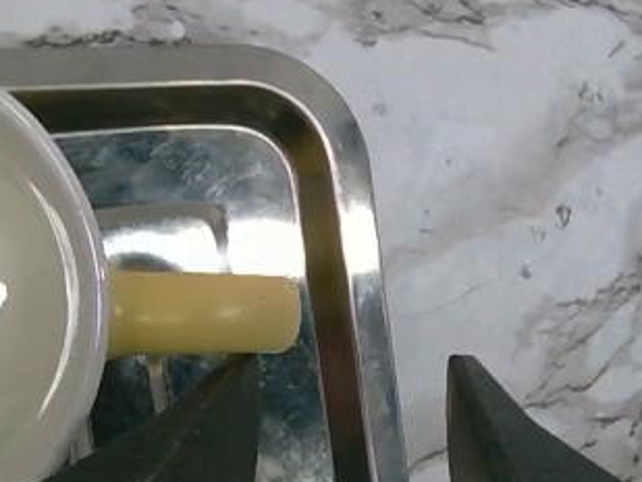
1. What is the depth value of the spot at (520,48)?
27.3cm
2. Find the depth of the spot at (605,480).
8.6cm
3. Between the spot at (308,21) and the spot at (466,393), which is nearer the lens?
the spot at (466,393)
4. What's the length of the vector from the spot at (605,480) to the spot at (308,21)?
19.0cm
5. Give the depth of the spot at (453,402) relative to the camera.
12.7cm
